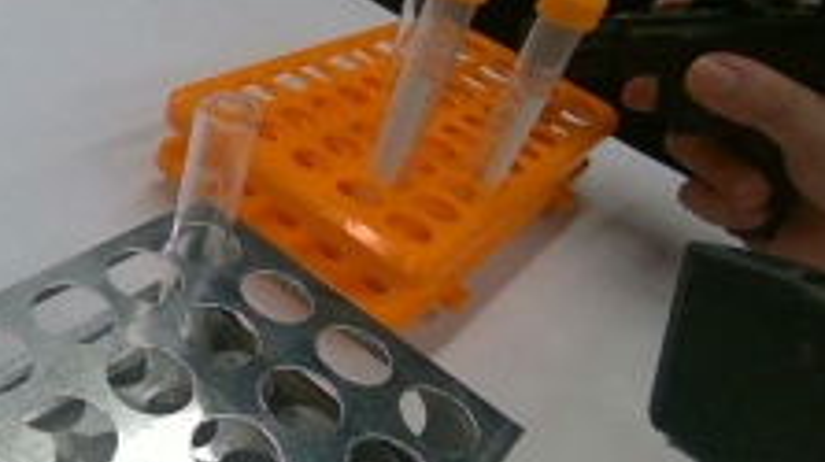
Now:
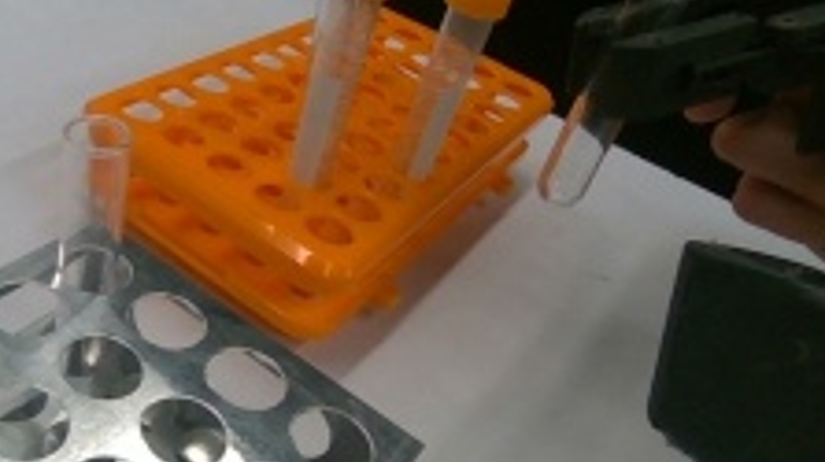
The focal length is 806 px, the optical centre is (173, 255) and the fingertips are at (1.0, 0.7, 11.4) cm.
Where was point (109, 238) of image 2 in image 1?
[213, 217]
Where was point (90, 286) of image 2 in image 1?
[198, 259]
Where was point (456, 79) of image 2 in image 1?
[533, 90]
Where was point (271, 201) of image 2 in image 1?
[351, 196]
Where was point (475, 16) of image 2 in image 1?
[565, 26]
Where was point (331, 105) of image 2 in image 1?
[418, 105]
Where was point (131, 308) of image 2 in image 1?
[239, 284]
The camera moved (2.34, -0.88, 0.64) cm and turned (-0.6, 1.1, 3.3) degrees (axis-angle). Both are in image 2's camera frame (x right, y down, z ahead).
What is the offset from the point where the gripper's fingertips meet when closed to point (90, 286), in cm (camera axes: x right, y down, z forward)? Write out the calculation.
Same point in image 1: (198, 259)
Lens distortion: small
Without the rotation = (198, 259) rotated by (0.6, -1.1, -3.3) degrees = (182, 250)
Shift in x = 182 - 90 = 92 px
Pixels from centre = 182 - 173 = 9 px
Depth = (focal length * move right - pixels from centre * move ahead) / shift = (806 * 2.34 - 9 * 0.64) / 92 = (1886.04 - 5.76) / 92 = 1880.28 / 92 = 20.4 cm
Right of the camera = (x - centre x) * depth / focal length = (90 - 173) * 20.4 / 806 = -2.1 cm
Down from the camera = (y - centre y) * depth / focal length = (286 - 255) * 20.4 / 806 = 0.8 cm
Offset = (right, down, depth) - fingertips = (-2.1, 0.8, 20.4) - (1.0, 0.7, 11.4) = (-3.1, 0.1, 9.0) cm
Would closing now pinch that exact spot? no
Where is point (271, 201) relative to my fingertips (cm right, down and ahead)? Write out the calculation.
Same point in image 1: (351, 196)
Lens distortion: small
Without the rotation = (351, 196) rotated by (0.6, -1.1, -3.3) degrees = (331, 178)
Shift in x = 331 - 271 = 60 px
Pixels from centre = 331 - 173 = 158 px
Depth = (focal length * move right - pixels from centre * move ahead) / shift = (806 * 2.34 - 158 * 0.64) / 60 = (1886.04 - 101.12) / 60 = 1784.92 / 60 = 29.7 cm
Right of the camera = (x - centre x) * depth / focal length = (271 - 173) * 29.7 / 806 = 3.6 cm
Down from the camera = (y - centre y) * depth / focal length = (201 - 255) * 29.7 / 806 = -2.0 cm
Offset = (right, down, depth) - fingertips = (3.6, -2.0, 29.7) - (1.0, 0.7, 11.4) = (2.6, -2.7, 18.3) cm
Would closing now pinch that exact spot? no
